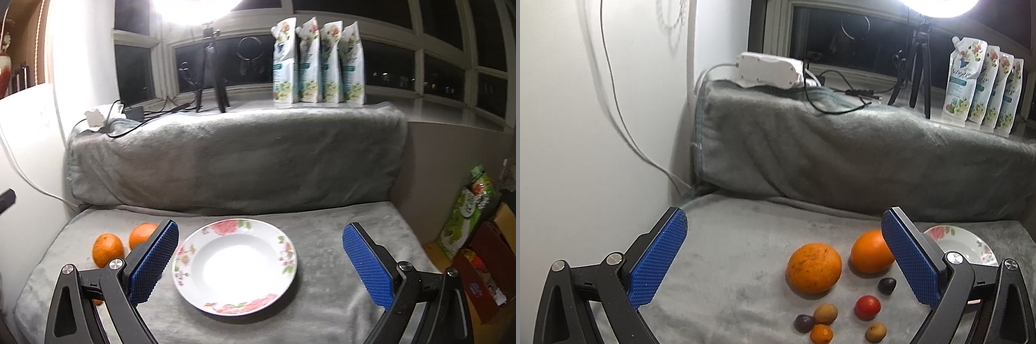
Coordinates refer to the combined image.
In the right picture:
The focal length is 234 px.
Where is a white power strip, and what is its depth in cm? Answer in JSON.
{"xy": [770, 70], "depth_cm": 40.4}
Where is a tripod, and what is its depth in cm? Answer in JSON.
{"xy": [918, 60], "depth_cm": 42.6}
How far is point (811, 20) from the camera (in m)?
1.041
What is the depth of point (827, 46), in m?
1.086
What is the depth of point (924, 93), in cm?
42.7
